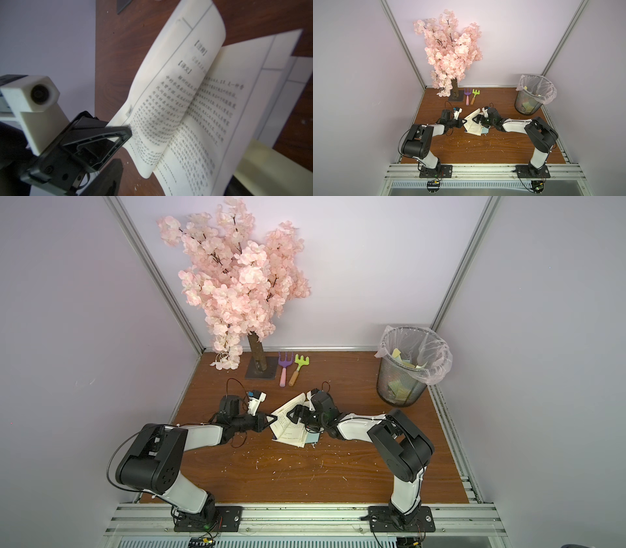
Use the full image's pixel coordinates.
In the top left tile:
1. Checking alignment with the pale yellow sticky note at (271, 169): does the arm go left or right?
My answer: right.
